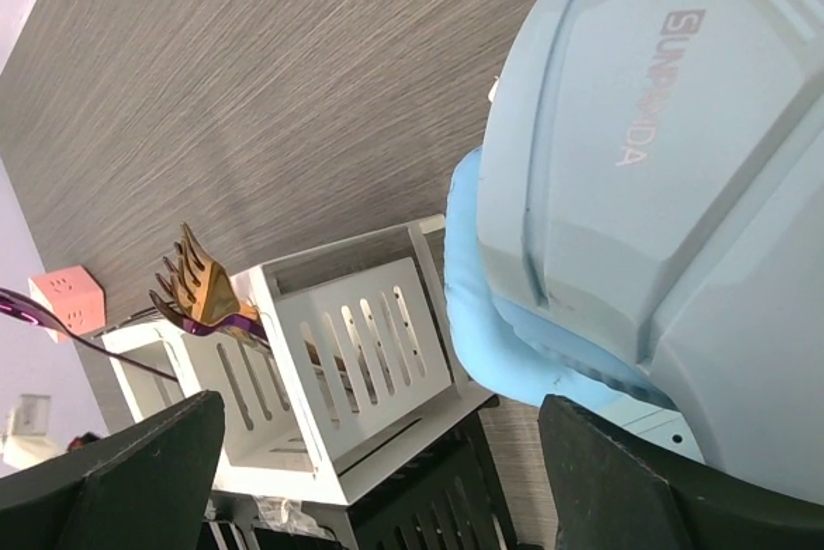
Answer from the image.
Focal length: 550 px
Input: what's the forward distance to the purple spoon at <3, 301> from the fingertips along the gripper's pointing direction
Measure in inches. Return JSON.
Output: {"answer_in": 5.0}
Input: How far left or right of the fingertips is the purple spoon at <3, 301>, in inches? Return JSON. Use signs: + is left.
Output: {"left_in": 8.4}
